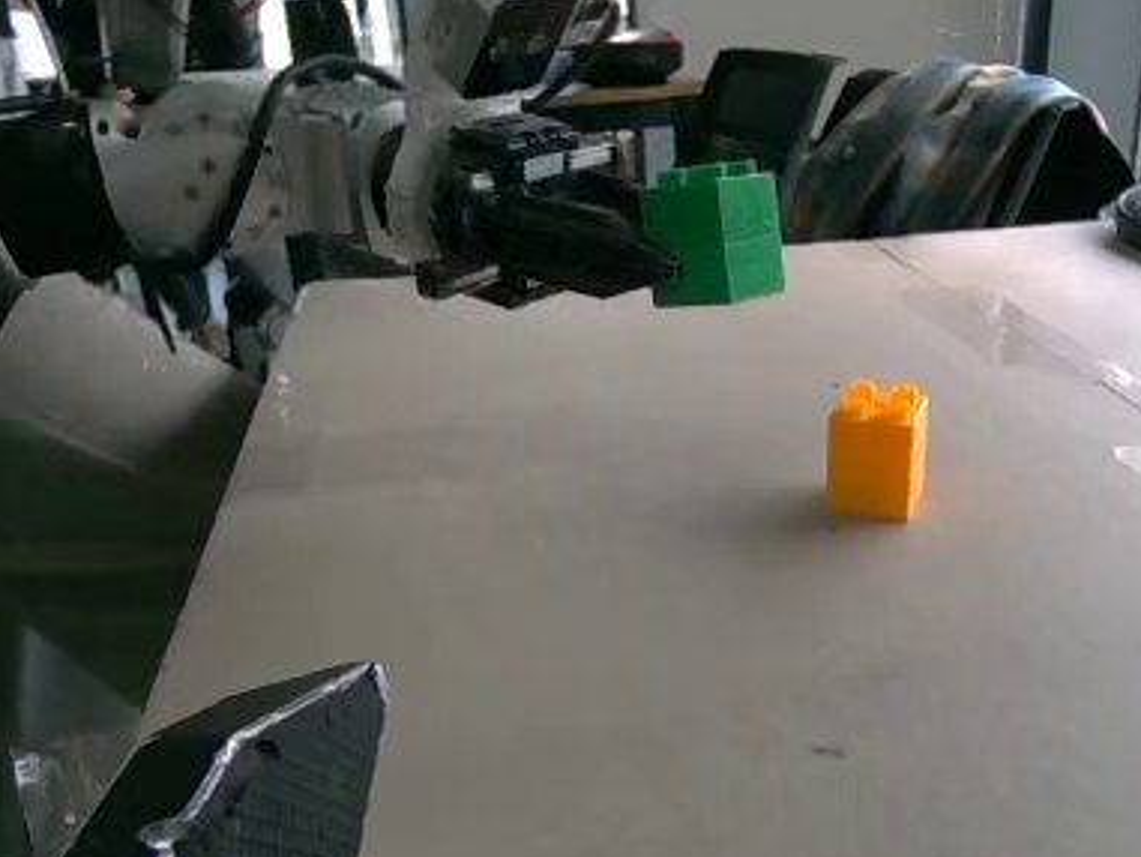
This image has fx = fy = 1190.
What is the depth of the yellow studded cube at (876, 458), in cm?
42.4
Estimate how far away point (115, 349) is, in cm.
64.5
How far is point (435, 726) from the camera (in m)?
0.317
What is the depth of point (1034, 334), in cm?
60.1
